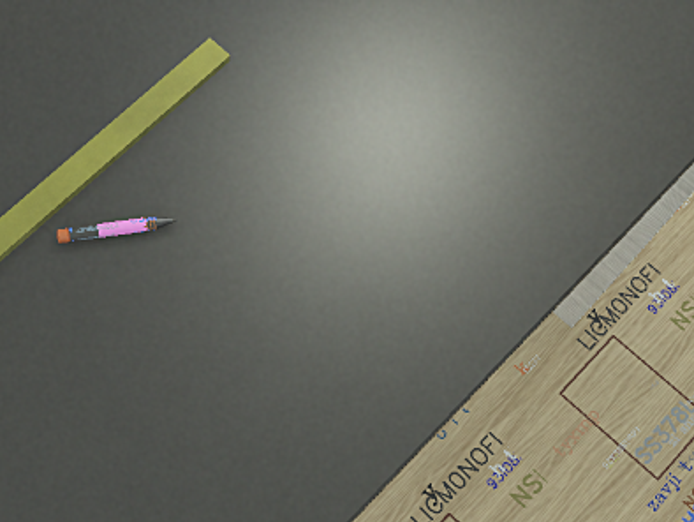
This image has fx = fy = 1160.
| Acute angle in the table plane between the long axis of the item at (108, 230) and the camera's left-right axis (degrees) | 11 |
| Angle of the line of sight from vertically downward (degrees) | 23 |
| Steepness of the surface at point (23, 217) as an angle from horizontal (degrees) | 1 |
